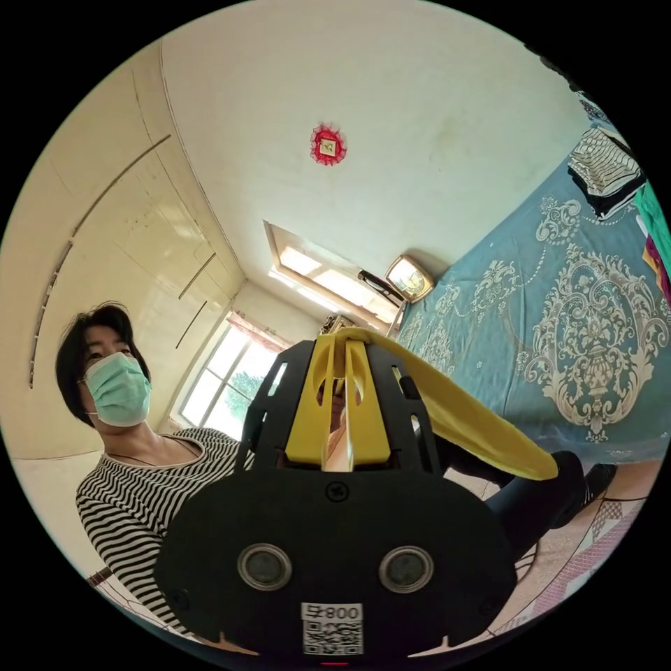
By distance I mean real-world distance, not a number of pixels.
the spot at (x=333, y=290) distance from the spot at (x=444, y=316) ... 7.5 ft.
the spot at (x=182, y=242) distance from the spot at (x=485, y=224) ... 12.3 ft.
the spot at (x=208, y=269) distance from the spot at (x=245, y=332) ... 5.3 ft.
